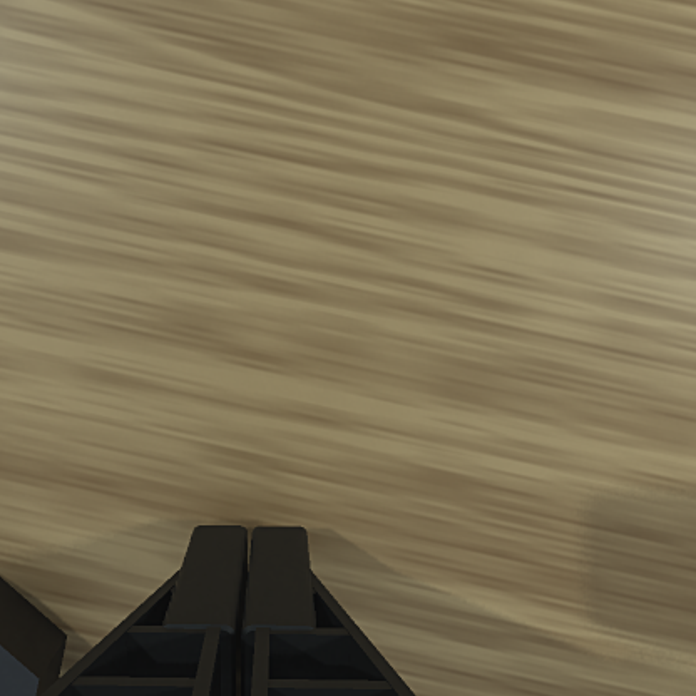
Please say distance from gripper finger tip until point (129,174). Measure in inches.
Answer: Around 2.9 in to point (129,174).
